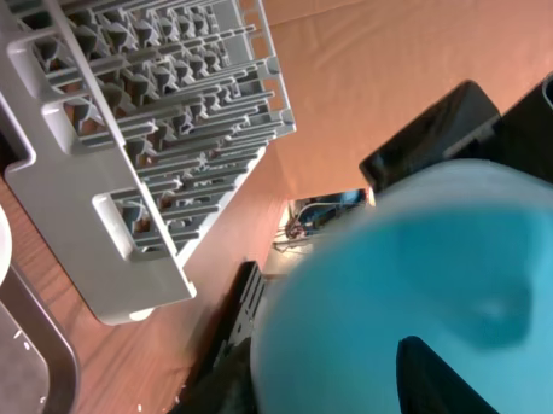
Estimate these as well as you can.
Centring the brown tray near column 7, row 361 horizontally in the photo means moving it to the right.
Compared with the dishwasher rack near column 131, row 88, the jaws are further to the right in the image.
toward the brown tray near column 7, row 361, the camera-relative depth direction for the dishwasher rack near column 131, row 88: closer
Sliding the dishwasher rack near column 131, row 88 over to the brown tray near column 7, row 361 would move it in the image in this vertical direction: down.
